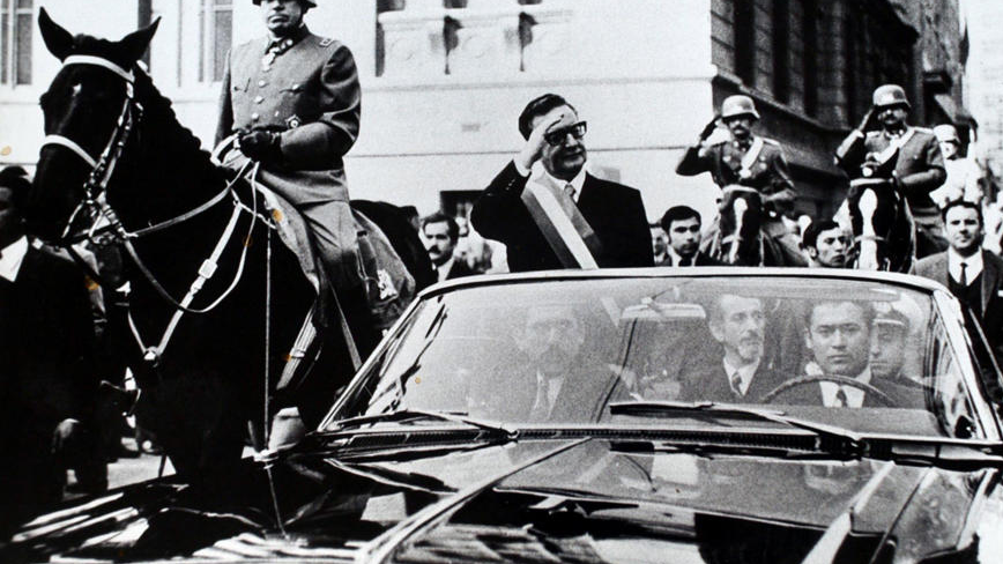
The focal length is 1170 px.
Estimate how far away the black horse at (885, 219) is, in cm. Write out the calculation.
Edges: (876, 177), (886, 270)
Physical span ≈ 38.4 cm
Span in the image = √((886 − 876)² + (270 − 177)²) = 94 px
Distance = focal length × physical span ÷ span in the image = 1170 × 38.4 ÷ 94 = 478.0 cm
